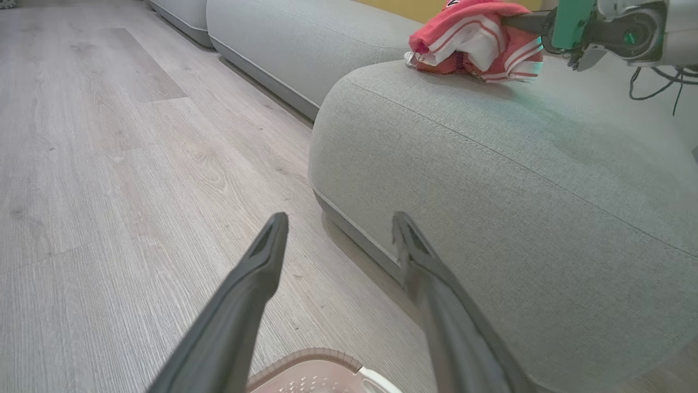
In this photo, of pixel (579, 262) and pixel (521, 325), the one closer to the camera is pixel (579, 262).
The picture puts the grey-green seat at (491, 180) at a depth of 30.1 cm.
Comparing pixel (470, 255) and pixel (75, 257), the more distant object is pixel (75, 257).
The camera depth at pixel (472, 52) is 37.1 cm.
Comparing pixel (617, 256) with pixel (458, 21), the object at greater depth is pixel (458, 21).
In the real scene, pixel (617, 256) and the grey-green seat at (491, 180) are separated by 13.7 cm, point to point.
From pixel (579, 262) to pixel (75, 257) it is 76.4 cm.
